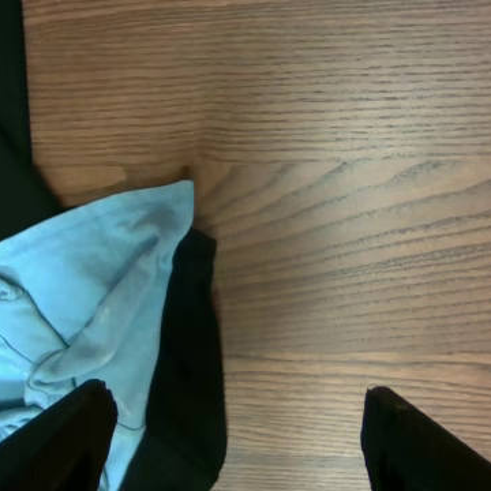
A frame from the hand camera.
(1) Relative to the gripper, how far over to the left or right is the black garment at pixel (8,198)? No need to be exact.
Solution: Lining my fingers up with the black garment at pixel (8,198) takes a sideways move of 14 cm to the left.
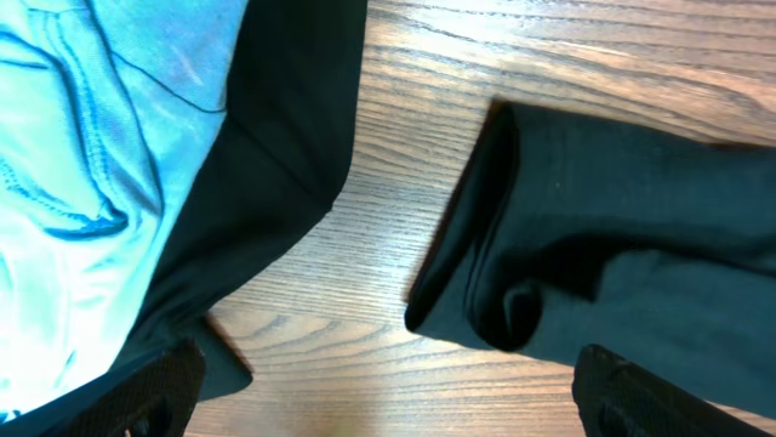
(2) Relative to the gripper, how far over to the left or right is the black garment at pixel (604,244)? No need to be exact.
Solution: Lining my fingers up with the black garment at pixel (604,244) takes a sideways move of 10 cm to the right.
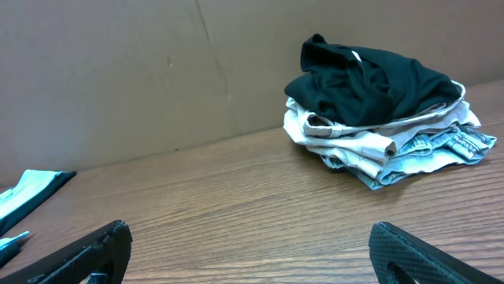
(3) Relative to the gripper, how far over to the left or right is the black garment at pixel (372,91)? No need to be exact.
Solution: Lining my fingers up with the black garment at pixel (372,91) takes a sideways move of 16 cm to the right.
